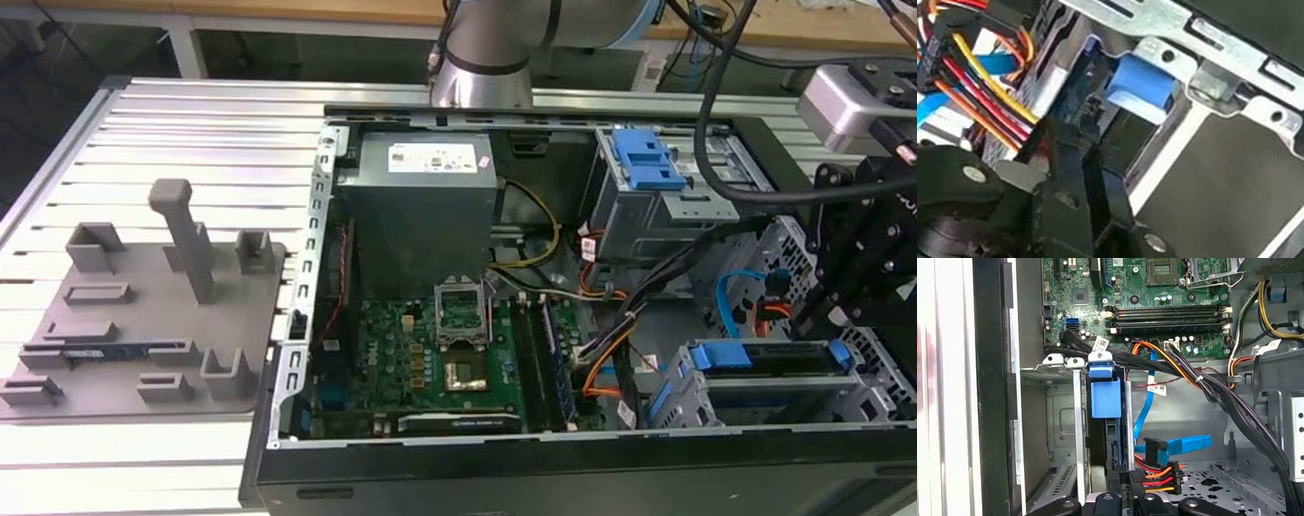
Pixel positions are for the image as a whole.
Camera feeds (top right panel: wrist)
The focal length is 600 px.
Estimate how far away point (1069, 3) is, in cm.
13.7
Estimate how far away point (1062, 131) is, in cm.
15.2
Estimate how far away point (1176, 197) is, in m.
0.290
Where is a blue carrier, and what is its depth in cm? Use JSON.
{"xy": [1140, 86], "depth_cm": 15.9}
